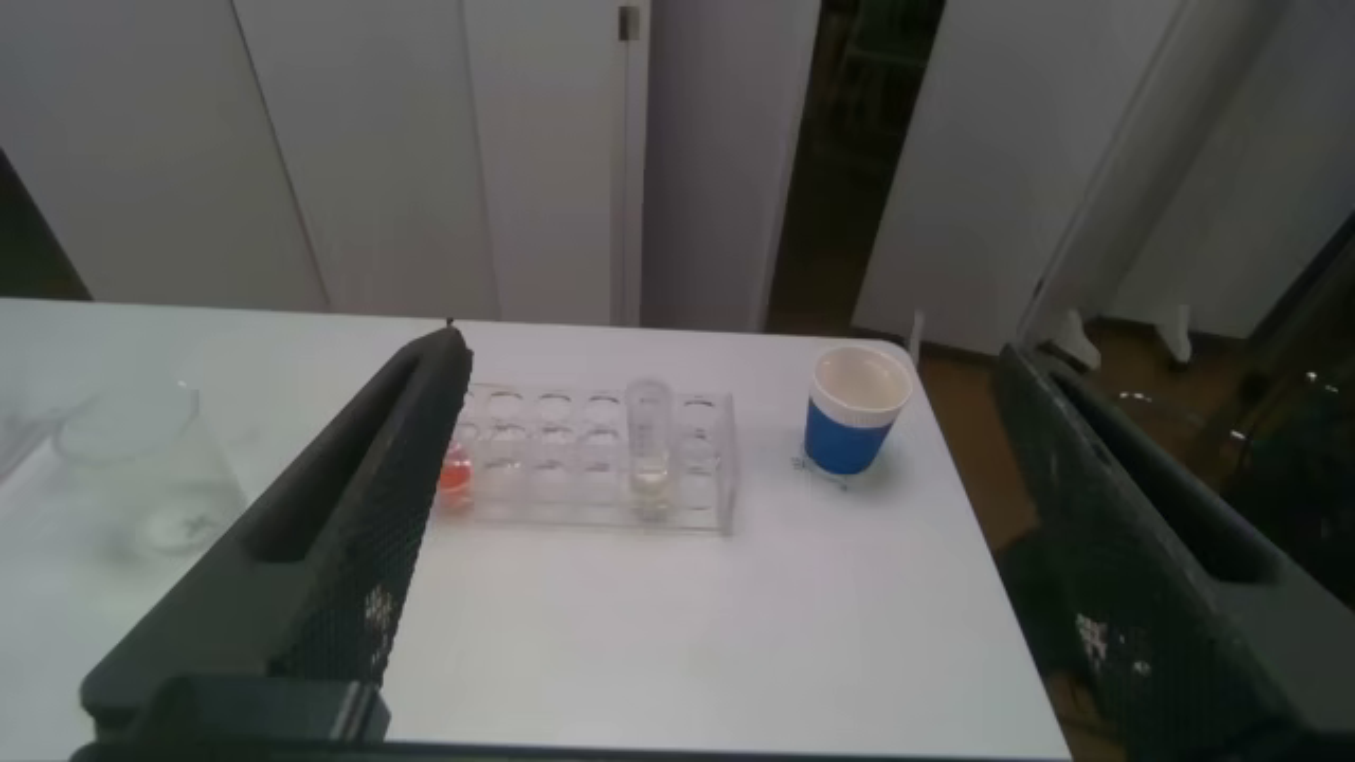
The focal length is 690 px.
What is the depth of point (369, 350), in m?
0.64
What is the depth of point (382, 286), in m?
1.54
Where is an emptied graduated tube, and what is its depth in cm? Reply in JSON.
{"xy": [646, 392], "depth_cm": 45.4}
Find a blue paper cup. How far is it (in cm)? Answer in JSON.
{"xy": [862, 379], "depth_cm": 53.2}
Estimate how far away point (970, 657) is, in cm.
45.5
